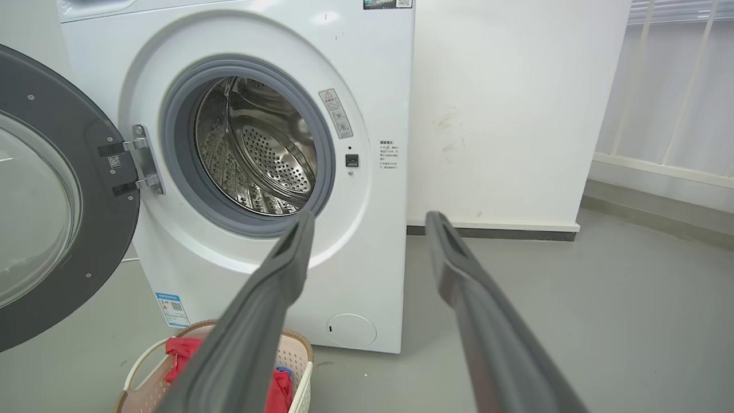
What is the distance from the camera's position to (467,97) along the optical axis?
0.943 metres

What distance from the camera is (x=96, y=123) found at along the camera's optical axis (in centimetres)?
46.2

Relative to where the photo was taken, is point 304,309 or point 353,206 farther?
point 304,309

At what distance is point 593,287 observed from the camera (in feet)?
2.809

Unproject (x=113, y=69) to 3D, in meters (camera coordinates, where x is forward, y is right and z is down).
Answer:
(0.473, -0.432, -0.234)

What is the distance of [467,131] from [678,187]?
1.159 m

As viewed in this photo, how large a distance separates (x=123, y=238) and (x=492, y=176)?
1.070 meters

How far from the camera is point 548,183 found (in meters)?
1.014

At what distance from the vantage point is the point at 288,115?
843mm

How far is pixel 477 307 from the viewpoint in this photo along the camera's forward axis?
7.3cm

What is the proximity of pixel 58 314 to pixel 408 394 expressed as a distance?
66.9 centimetres

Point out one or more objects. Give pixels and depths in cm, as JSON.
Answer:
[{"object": "white wall", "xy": [504, 114], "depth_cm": 94.4}, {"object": "door", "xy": [51, 195], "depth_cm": 42.3}]

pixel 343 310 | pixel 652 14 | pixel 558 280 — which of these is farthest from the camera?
pixel 652 14

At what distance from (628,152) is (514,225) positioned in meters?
0.738

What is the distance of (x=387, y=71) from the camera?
410 millimetres

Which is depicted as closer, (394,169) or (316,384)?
(394,169)

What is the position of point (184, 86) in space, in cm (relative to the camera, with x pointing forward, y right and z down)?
(48.7, -31.1, -20.5)

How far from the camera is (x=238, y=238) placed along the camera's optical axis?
598 millimetres
